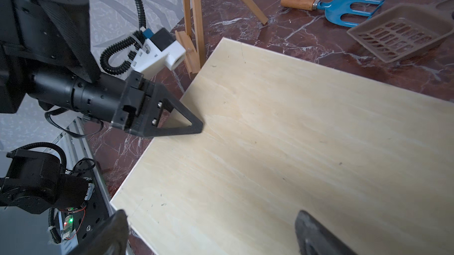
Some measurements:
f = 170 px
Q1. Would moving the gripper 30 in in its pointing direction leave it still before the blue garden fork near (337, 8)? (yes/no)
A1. no

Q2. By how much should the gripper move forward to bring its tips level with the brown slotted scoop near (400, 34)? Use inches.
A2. 9.7 in

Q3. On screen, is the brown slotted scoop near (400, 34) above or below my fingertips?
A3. above

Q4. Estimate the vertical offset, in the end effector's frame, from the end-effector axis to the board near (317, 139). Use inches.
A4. 0.9 in down

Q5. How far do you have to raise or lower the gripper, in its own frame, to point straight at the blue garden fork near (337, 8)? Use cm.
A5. 13.0 cm up

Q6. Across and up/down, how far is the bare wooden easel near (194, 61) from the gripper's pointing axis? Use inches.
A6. 1.5 in left / 1.3 in up

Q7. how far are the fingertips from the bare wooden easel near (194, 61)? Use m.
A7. 0.345 m

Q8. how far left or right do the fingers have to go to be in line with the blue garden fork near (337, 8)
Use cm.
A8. 25.9 cm right

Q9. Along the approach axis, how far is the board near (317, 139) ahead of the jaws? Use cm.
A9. 11.2 cm

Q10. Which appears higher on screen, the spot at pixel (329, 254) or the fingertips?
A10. the fingertips

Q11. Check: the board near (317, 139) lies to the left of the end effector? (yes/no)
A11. no

